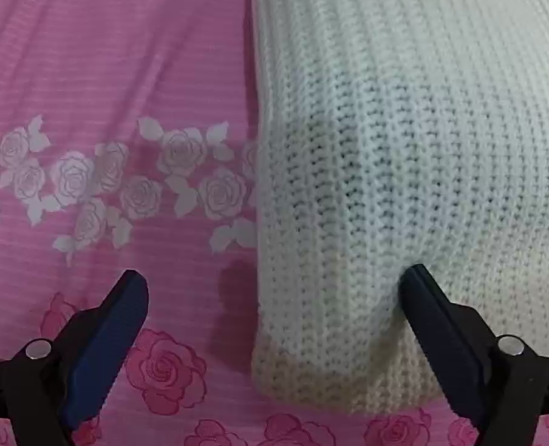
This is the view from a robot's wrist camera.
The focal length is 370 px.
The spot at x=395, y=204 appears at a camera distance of 105mm.
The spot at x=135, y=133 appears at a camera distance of 168mm.
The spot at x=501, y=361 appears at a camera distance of 69mm.
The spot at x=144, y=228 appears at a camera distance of 161mm.
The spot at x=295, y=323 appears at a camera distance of 117mm.
